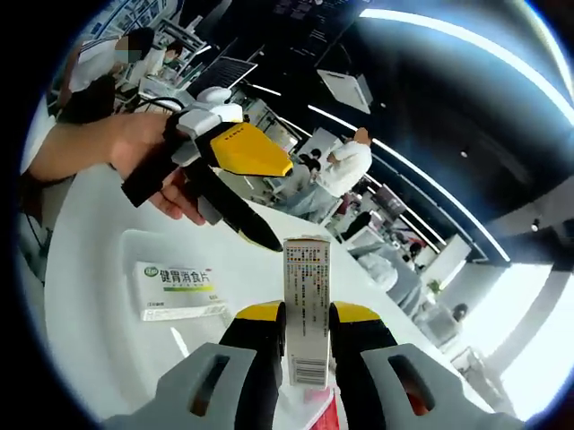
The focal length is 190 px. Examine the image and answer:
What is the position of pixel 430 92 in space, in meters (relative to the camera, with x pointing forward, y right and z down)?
(1.726, 1.691, -1.699)

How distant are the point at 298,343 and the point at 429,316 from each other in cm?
267.4

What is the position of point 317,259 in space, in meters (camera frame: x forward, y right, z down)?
(0.102, 0.006, 0.023)

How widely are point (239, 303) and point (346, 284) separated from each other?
1.567 feet

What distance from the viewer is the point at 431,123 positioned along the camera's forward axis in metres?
2.27

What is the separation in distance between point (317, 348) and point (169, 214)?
0.19m

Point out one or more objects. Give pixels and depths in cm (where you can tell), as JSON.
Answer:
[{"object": "small medicine box", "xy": [307, 267], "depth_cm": 10.2}, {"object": "white table", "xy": [99, 349]}]

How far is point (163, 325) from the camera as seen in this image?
14.2 cm

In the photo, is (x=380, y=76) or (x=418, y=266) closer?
(x=380, y=76)

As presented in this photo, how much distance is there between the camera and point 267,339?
67 mm

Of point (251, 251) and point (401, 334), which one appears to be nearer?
point (251, 251)

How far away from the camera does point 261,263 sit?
403 mm

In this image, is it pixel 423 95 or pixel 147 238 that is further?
pixel 423 95

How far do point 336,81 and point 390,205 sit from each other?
2541 millimetres

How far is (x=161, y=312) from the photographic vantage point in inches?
5.36

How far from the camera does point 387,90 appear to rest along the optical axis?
2.40 m

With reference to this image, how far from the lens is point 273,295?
0.34 meters

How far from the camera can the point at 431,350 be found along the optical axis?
0.63m
